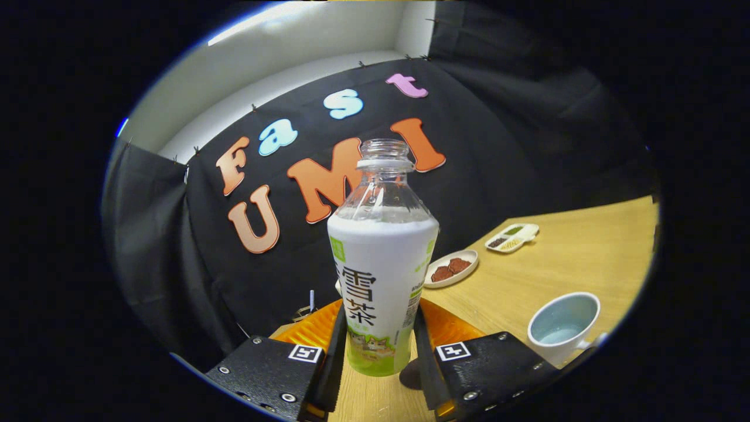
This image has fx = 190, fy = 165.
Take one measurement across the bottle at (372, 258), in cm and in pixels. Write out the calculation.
True size ~ 5.0 cm
Edge pixels: (335, 265), (433, 249)
Size in the image = sqrt((433 - 335)**2 + (265 - 249)**2) = 99 px
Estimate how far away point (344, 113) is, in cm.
79.1
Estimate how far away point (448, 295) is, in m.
0.413
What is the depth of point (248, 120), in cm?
83.0
